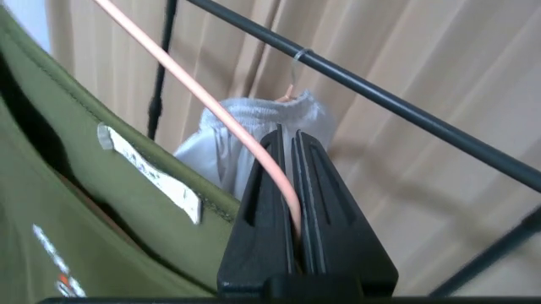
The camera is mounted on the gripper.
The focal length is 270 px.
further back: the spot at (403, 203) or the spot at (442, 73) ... The spot at (403, 203)
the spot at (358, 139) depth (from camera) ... 60.3 cm
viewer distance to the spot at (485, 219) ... 54.7 cm
